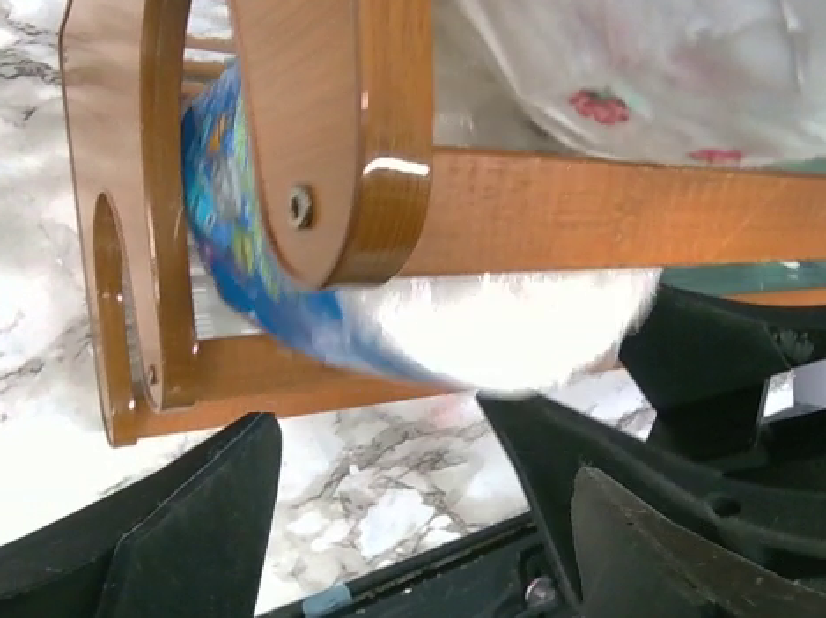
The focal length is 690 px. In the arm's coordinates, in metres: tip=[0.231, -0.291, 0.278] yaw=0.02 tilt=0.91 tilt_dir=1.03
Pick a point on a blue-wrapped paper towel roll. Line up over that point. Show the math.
Blue-wrapped paper towel roll: at (506, 335)
Going straight down, the gripper lands at: (160, 374)
Error right in the picture: about 0.011 m
Error up in the picture: about 0.032 m
Picture right, in the arm's axes = (cos(yaw), sin(yaw)) = (cos(0.02), sin(0.02)) = (1.000, 0.020)
Picture up, in the arm's axes = (-sin(yaw), cos(yaw)) = (-0.020, 1.000)
Move = error right * picture right + error up * picture up = 0.011 * (1.000, 0.020) + 0.032 * (-0.020, 1.000) = (0.010, 0.032) m
Goal = tip + move = (0.231, -0.291) + (0.010, 0.032) = (0.241, -0.259) m
Distance to move = sqrt(0.010^2 + 0.032^2) = 0.034 m
Lined up already (within 0.02 m)? 0.034 >= 0.02, so no
